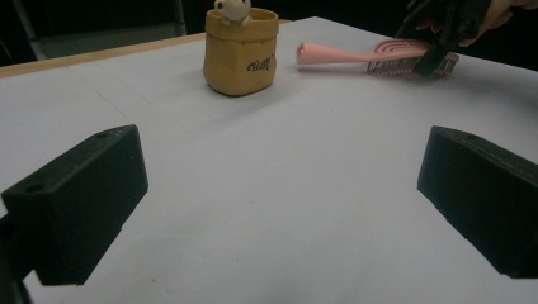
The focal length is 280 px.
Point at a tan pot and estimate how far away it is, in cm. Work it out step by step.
Position in the image: (240, 62)
Edges: (205, 49), (274, 53)
Size in pixels = √((274 - 205)² + (53 - 49)²) = 69 px
True size ≈ 7.4 cm
Distance = focal length × true size / size in pixels = 280 × 7.4 / 69 = 30.0 cm
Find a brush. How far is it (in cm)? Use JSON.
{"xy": [395, 56], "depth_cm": 36.8}
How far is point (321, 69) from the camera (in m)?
0.392
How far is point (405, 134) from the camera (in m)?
0.268
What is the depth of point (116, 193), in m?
0.072
